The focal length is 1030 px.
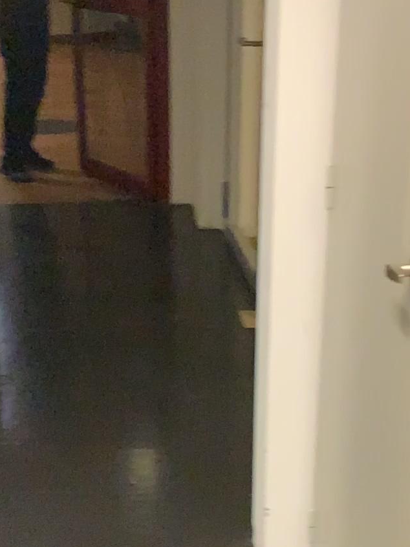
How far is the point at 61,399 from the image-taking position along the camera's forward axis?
11.3 ft

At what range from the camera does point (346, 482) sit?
1.93 meters

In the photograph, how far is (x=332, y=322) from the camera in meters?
1.96

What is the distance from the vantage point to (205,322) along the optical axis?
4175mm

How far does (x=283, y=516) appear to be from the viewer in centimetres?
242

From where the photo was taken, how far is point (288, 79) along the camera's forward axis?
7.03 ft

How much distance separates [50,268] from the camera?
4850 millimetres

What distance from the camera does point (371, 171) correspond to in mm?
1812

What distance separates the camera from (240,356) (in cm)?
384
